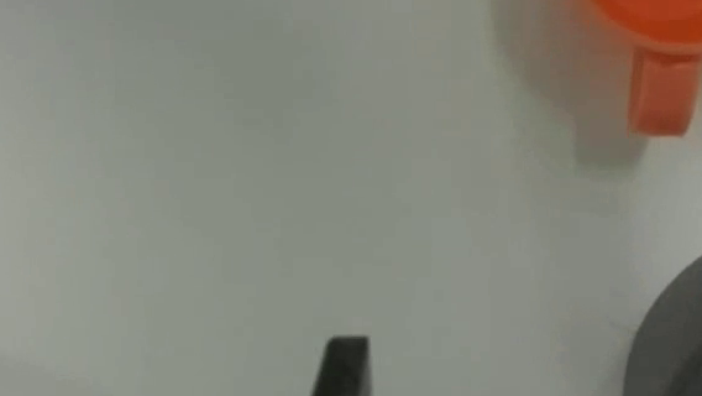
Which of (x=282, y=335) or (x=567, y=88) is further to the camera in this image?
(x=282, y=335)

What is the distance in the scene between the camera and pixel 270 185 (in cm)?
23.6

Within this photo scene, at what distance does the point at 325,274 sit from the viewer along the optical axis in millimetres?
237

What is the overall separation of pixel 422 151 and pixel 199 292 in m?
0.071

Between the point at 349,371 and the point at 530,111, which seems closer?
the point at 349,371

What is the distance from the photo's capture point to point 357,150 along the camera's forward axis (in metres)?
0.231

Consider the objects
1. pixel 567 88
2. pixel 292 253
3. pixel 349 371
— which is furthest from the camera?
pixel 292 253

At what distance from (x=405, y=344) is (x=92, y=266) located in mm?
87

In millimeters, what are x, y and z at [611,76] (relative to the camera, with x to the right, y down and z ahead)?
(63, -29, 215)

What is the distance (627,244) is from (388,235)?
0.060 m

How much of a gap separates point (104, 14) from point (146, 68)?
0.017 m

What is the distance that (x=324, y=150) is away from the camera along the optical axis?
23.2 centimetres

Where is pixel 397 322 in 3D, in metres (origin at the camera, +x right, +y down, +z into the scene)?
(0.012, 0.033, 0.236)

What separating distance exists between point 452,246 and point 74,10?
11.2 centimetres

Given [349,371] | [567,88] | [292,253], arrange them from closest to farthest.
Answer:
[349,371] → [567,88] → [292,253]

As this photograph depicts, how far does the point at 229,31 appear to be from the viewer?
0.232m

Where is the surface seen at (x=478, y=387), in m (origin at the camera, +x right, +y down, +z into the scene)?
(0.034, 0.050, 0.235)

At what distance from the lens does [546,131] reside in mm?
221

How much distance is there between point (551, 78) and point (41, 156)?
134 millimetres

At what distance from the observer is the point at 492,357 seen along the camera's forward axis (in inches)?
9.16

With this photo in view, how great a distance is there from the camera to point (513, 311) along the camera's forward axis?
0.754 ft

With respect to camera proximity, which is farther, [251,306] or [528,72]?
[251,306]

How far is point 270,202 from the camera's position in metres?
0.237
